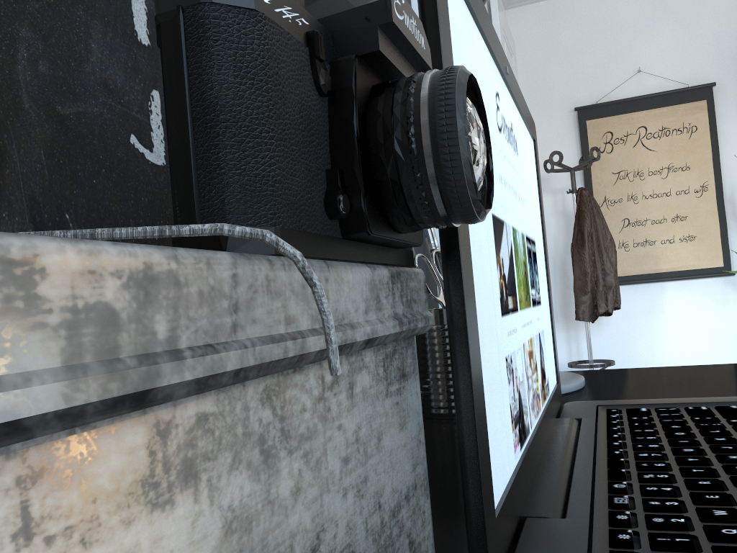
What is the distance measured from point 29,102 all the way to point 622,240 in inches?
154

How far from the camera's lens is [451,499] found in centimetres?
44

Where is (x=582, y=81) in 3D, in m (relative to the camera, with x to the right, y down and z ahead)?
(1.35, -1.30, 4.02)

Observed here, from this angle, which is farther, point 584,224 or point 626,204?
point 626,204

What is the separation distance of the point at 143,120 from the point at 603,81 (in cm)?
395

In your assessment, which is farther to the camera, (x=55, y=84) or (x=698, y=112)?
(x=698, y=112)

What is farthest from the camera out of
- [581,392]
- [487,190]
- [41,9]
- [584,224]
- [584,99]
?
[584,99]

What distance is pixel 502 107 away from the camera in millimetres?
440

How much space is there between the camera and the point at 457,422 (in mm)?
257

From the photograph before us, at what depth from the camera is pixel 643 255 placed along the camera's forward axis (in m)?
3.88

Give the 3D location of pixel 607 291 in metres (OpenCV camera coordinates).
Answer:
(1.31, 0.02, 3.50)

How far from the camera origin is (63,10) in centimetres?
51

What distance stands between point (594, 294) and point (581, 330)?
1.89 ft

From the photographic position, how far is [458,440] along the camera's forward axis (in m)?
0.26

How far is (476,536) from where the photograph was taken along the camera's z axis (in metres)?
0.25

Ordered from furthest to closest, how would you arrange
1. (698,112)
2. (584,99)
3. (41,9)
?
(584,99) > (698,112) > (41,9)

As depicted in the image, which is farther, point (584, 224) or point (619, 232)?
point (619, 232)

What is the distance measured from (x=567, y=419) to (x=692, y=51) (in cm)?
399

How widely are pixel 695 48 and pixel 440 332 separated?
388 centimetres

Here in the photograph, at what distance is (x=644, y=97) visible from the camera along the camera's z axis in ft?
12.7

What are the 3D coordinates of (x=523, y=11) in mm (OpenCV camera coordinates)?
(1008, -1795, 4146)

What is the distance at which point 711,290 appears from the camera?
3.78m

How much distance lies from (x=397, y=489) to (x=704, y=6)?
4442 millimetres
